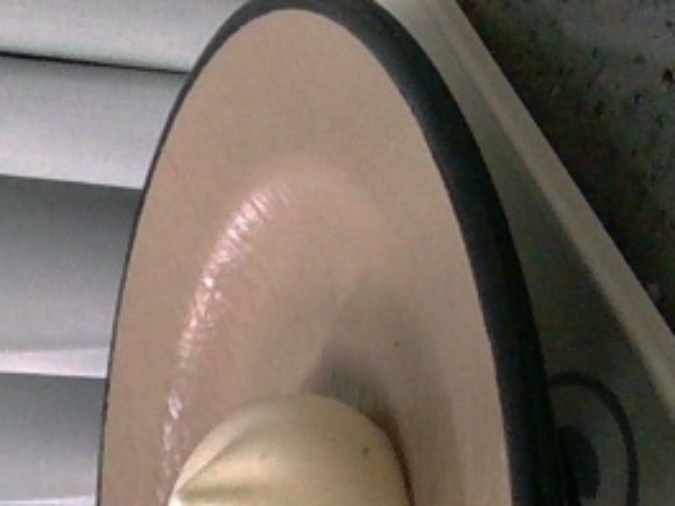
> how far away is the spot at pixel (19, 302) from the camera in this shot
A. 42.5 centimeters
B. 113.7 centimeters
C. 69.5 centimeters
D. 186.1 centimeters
A
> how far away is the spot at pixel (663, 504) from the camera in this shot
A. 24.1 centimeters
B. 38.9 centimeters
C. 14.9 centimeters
C
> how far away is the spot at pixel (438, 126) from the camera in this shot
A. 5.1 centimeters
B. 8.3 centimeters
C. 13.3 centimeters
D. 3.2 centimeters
C
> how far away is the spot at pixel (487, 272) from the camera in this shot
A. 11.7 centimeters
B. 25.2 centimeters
A
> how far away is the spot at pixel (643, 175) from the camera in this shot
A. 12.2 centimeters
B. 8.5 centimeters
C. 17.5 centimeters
C
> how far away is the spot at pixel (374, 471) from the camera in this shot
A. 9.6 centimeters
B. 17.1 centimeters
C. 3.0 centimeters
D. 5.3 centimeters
B
